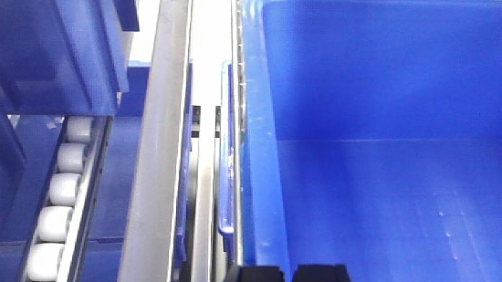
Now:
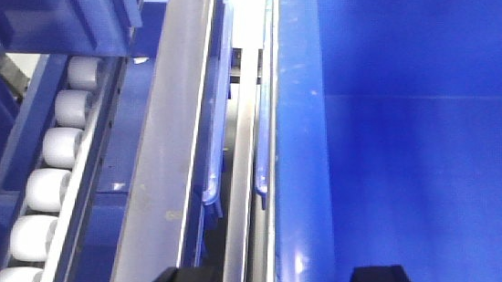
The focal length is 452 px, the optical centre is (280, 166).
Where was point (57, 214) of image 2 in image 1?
[64, 242]
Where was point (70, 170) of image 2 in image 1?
[72, 207]
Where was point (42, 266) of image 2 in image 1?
out of view
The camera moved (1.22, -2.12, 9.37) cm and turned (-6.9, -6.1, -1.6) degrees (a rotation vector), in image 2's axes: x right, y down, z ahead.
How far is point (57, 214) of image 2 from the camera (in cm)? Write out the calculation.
Match in image 1: (64, 242)
Lens distortion: small
Corrected for the turn = (64, 242) rotated by (6.9, 6.1, 1.6) degrees = (121, 180)
Shift in x = 121 - 57 = 64 px
Pixels from centre = 121 - 280 = -159 px
Depth = (focal length · move right - pixels from centre · move ahead) / shift = (452 · 1.22 - (-159) · 9.37) / 64 = (551.44 - (-1489.83)) / 64 = 2041.27 / 64 = 31.9 cm
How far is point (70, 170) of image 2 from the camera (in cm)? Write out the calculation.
Match in image 1: (72, 207)
Lens distortion: small
Corrected for the turn = (72, 207) rotated by (6.9, 6.1, 1.6) degrees = (128, 147)
Shift in x = 128 - 70 = 58 px
Pixels from centre = 128 - 280 = -152 px
Depth = (focal length · move right - pixels from centre · move ahead) / shift = (452 · 1.22 - (-152) · 9.37) / 58 = (551.44 - (-1424.24)) / 58 = 1975.68 / 58 = 34.1 cm
